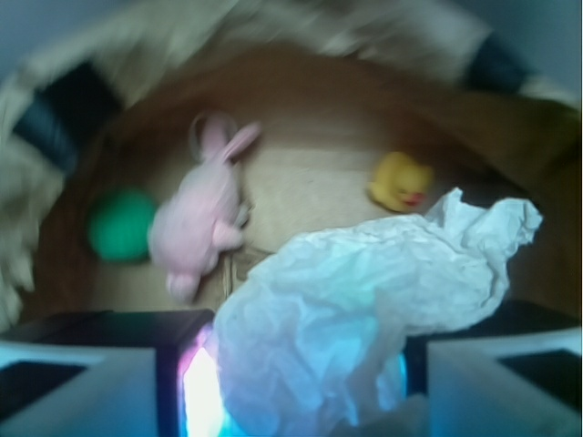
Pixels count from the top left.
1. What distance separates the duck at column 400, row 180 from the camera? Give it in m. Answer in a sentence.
The duck at column 400, row 180 is at a depth of 0.161 m.
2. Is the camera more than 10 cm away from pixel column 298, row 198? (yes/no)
yes
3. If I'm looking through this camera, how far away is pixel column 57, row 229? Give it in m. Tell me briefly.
Pixel column 57, row 229 is at a depth of 0.173 m.
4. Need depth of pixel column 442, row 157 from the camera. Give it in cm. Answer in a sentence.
In camera coordinates, pixel column 442, row 157 has a depth of 17.9 cm.
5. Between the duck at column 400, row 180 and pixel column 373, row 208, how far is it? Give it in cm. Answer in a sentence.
The duck at column 400, row 180 lies at a distance from pixel column 373, row 208 of about 2.9 cm.
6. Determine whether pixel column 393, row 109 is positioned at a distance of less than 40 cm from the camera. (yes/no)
yes
